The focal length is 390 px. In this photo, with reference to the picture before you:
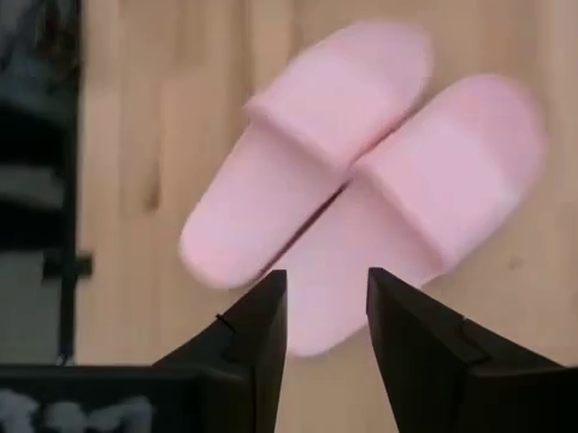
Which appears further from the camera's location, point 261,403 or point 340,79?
point 340,79

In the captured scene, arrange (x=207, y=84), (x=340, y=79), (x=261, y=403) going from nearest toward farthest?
1. (x=261, y=403)
2. (x=340, y=79)
3. (x=207, y=84)

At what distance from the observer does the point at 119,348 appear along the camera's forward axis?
372 mm

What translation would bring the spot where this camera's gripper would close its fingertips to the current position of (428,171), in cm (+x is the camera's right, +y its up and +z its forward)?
(8.1, 4.9, 14.6)

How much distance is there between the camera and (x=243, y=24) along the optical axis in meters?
0.370

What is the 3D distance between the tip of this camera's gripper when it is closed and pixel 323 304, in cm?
20.7

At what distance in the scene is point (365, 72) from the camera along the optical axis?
290mm

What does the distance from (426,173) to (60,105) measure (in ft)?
1.284

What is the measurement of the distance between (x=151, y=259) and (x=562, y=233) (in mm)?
345

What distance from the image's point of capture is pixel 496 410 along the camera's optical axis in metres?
0.050

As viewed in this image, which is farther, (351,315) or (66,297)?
(66,297)

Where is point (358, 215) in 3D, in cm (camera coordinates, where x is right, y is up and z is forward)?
(5.2, 0.0, 29.4)

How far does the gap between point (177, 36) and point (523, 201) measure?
0.349 meters

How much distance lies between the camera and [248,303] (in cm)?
8.1

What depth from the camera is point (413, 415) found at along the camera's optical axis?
0.075 metres

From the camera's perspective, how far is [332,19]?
1.132ft

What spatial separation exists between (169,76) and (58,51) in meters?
0.153

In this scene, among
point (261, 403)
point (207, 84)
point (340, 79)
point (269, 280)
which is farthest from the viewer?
point (207, 84)

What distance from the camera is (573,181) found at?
28.0 cm

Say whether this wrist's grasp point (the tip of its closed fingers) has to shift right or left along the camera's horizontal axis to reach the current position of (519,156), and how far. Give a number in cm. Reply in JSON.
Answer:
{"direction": "right", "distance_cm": 14.2}

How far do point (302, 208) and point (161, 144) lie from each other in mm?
171

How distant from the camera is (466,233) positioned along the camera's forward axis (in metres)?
0.247

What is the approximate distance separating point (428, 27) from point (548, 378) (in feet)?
1.120

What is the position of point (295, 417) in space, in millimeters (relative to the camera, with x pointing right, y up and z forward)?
(5, -167, 319)

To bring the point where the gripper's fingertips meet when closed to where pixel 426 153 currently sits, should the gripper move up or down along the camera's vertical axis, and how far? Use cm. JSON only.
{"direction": "up", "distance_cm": 6.1}

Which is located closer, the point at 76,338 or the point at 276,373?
the point at 276,373

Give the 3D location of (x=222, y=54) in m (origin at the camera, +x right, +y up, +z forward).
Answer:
(-0.064, 0.156, 0.374)
